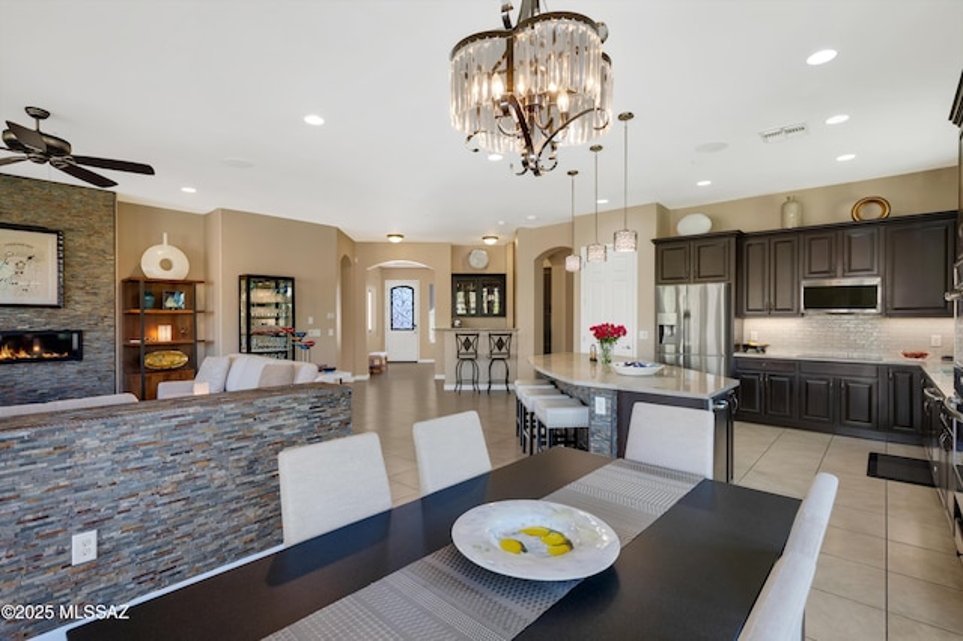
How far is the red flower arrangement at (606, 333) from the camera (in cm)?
430.9
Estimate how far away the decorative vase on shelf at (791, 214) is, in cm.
552.3
